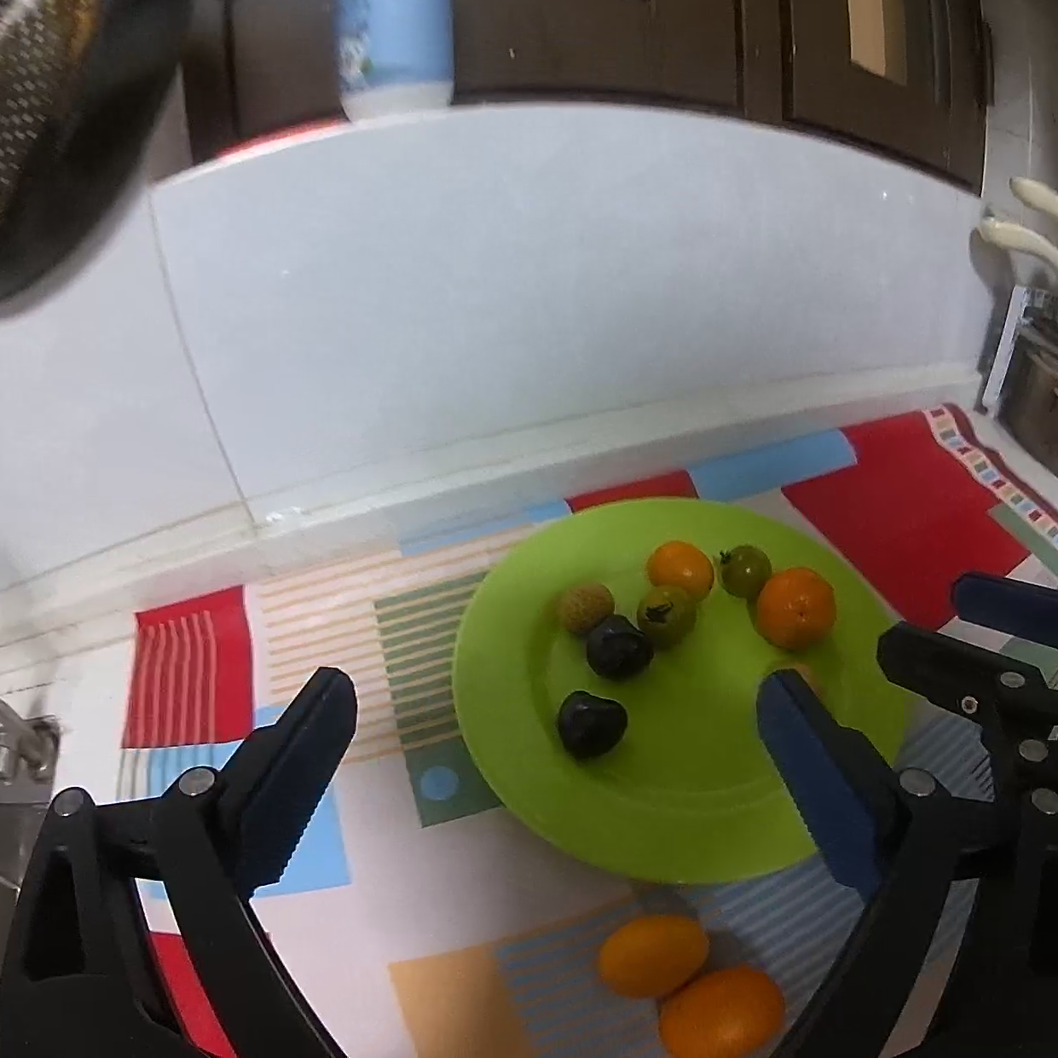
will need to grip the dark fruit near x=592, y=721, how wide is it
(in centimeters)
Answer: 2.8 cm
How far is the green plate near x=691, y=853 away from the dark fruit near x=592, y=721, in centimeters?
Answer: 6.6 cm
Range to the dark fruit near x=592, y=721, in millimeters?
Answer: 198 mm
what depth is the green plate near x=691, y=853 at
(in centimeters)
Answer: 16.1 cm
